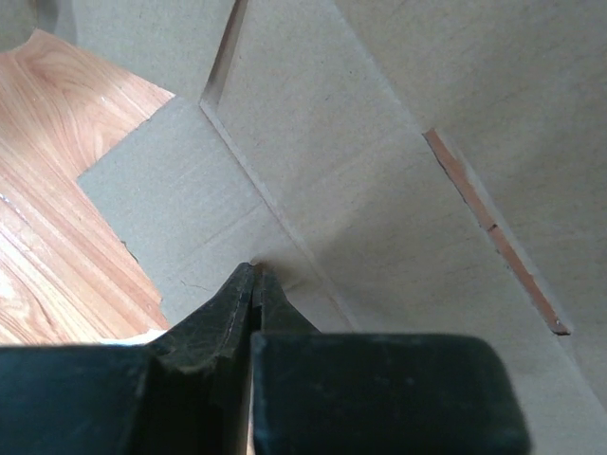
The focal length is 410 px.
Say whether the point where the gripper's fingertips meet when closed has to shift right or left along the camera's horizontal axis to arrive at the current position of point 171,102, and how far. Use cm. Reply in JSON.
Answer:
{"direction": "left", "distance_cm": 3.0}

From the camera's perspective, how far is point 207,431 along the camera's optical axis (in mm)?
61

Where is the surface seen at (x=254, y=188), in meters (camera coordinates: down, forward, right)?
(-0.015, 0.151, -0.018)

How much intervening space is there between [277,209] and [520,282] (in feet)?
0.31

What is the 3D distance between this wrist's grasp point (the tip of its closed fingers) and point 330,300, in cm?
3.2

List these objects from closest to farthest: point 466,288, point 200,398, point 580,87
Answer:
point 200,398
point 580,87
point 466,288

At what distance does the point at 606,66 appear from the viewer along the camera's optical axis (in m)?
0.13

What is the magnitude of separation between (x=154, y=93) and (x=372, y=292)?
111mm

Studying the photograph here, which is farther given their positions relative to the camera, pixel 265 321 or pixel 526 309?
pixel 526 309

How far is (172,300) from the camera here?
0.510 feet

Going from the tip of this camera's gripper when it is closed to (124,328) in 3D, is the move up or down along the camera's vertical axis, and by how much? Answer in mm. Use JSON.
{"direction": "down", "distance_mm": 25}

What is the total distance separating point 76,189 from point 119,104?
3.9 centimetres

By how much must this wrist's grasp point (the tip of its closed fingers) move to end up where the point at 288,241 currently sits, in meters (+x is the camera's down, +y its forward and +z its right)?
(-0.012, 0.006, 0.012)

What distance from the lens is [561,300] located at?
158 millimetres

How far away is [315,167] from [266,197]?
2.1 centimetres

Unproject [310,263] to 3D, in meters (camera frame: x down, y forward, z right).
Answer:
(0.014, 0.156, 0.002)

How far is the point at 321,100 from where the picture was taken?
0.474 ft

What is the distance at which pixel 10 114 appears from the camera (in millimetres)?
152

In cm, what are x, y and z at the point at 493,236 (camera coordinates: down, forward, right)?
(0.3, 15.4, 6.9)

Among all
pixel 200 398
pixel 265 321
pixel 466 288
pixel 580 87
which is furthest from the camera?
pixel 466 288

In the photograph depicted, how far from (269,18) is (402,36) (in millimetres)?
45

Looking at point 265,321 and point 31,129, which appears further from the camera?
point 31,129

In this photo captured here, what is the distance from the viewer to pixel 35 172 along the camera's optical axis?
6.15 inches

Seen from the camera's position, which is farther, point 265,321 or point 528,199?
point 528,199

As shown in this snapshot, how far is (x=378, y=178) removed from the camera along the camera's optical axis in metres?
0.15

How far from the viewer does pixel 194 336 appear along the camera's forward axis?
0.08 meters

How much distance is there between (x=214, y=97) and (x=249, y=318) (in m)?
0.09
